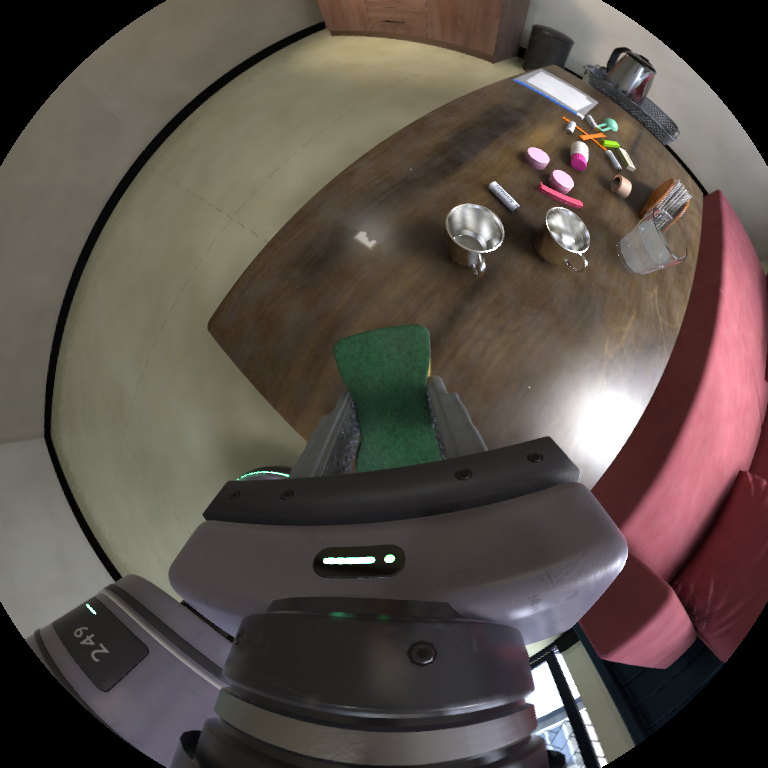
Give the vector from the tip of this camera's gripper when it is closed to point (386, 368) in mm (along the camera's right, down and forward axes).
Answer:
(-5, -20, -18)

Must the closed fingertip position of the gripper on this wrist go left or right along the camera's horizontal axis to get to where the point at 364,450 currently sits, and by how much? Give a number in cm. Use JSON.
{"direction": "left", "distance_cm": 1.9}

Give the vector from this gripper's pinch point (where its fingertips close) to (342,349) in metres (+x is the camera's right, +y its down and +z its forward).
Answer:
(-0.033, -0.033, -0.016)

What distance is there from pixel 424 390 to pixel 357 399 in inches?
1.67

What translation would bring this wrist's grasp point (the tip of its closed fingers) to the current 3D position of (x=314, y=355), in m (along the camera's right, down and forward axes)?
(-0.087, -0.044, 0.116)

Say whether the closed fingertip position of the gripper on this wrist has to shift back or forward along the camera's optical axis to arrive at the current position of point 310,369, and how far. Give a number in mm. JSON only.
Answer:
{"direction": "forward", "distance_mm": 116}

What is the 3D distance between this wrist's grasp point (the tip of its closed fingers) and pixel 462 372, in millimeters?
129

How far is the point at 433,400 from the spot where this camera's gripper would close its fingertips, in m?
0.05

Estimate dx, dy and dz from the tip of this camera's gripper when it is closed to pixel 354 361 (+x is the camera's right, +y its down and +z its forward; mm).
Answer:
(-25, -25, -17)

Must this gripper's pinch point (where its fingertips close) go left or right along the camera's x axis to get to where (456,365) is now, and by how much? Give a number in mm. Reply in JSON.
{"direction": "right", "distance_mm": 73}

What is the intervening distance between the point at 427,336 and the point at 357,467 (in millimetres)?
96

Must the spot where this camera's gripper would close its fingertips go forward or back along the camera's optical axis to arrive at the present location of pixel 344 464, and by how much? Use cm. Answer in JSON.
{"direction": "back", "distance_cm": 5.9}

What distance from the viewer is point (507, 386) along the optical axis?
27.8 cm

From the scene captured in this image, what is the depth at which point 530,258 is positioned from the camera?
0.27m

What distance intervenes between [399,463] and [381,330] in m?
0.09

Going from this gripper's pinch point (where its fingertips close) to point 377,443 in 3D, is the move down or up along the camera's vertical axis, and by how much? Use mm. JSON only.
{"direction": "down", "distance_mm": 28}

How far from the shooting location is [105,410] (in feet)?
2.97

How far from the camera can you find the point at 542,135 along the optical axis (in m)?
0.25

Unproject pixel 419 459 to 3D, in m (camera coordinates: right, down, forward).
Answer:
(0.023, 0.049, 0.166)

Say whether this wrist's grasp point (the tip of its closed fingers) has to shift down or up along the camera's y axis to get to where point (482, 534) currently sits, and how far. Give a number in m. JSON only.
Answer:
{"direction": "down", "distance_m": 0.019}
